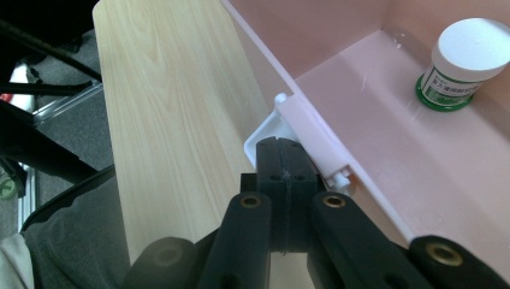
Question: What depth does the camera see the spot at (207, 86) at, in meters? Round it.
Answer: 0.27

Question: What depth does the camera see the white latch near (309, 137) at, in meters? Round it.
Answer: 0.09

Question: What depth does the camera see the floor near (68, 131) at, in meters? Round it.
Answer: 1.21

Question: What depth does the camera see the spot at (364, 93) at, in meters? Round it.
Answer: 0.22

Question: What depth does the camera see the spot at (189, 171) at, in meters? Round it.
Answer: 0.24

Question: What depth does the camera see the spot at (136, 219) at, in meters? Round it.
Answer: 0.23

